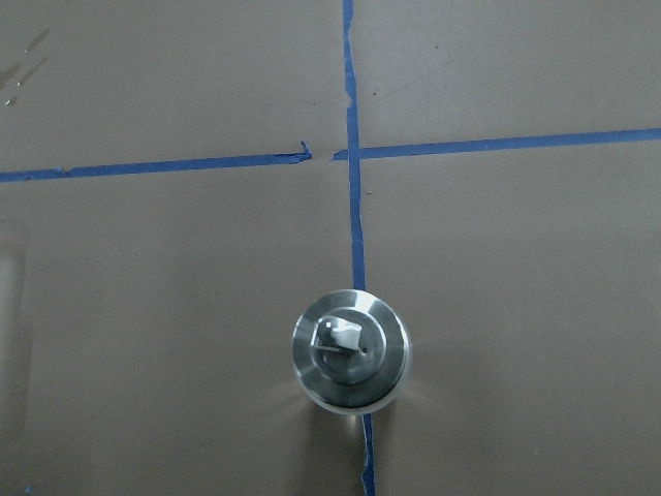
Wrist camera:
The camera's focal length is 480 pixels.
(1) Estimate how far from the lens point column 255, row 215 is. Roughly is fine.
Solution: approx. 0.41 m
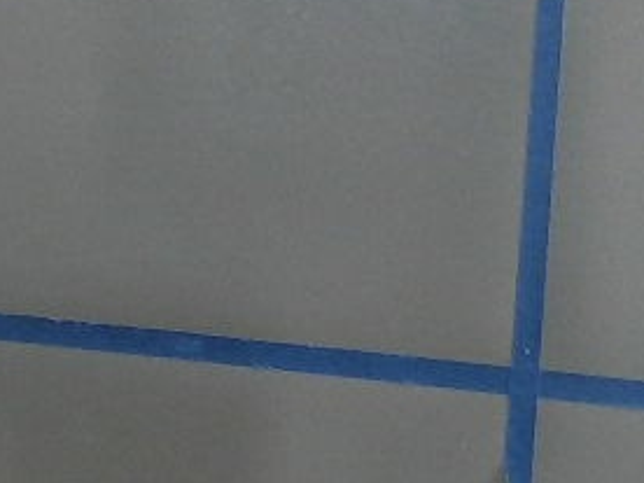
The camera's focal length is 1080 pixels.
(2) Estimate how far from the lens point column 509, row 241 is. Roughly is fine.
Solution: approx. 0.40 m
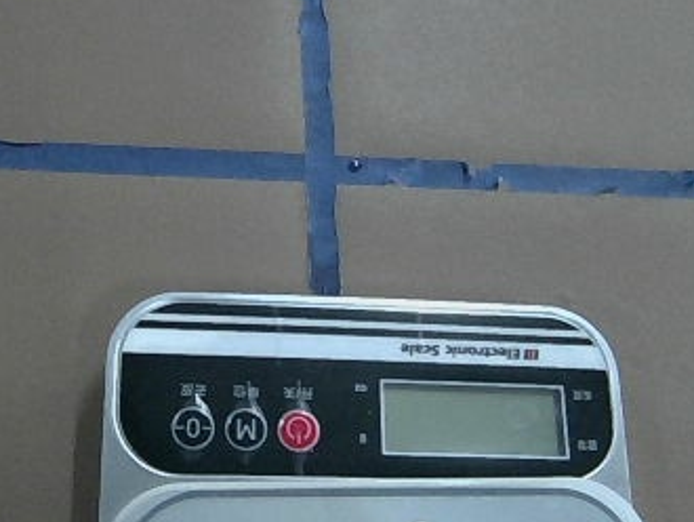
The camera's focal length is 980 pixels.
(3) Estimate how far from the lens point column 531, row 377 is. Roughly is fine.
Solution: approx. 0.29 m
